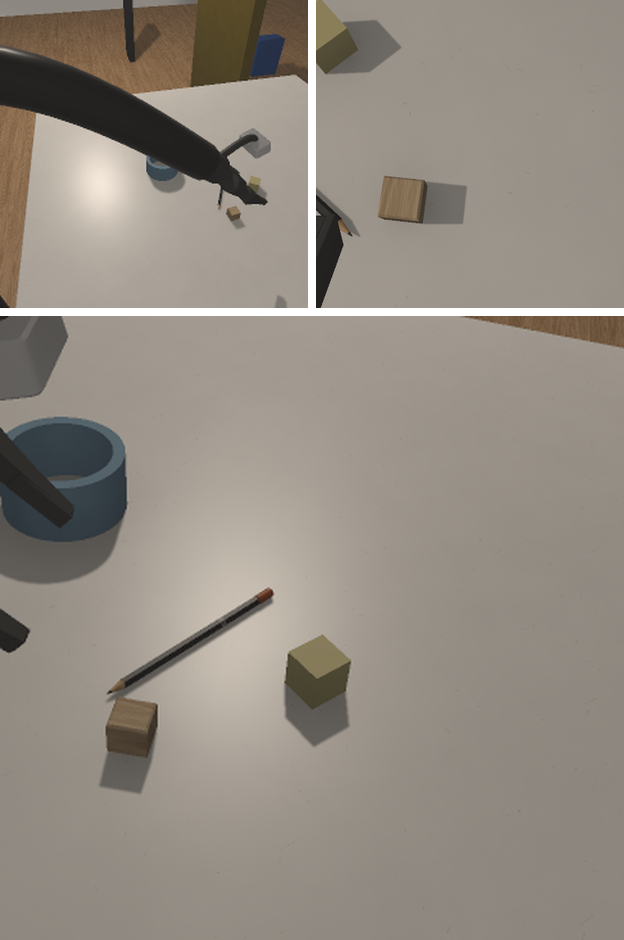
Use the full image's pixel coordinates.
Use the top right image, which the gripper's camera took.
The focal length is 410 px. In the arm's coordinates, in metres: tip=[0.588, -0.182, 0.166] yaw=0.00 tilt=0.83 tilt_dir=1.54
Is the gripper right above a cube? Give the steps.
Cube: at (402, 199)
Going straight down, the gripper lands at: (483, 245)
Offset right in the picture: about -0.048 m
Offset up in the picture: about 0.026 m
Picture right, in the arm's axes = (cos(yaw), sin(yaw)) = (cos(0.00), sin(0.00)) = (1.000, 0.000)
Picture up, in the arm's axes = (-sin(yaw), cos(yaw)) = (0.000, 1.000)
Move = offset right * picture right + offset up * picture up = -0.048 * (1.000, 0.000) + 0.026 * (0.000, 1.000) = (-0.048, 0.026) m
Goal = tip + move = (0.588, -0.182) + (-0.048, 0.026) = (0.540, -0.156) m
Distance to move = sqrt((-0.048)^2 + 0.026^2) = 0.055 m
Lined up (within 0.02 m)? 0.055 >= 0.02, so no
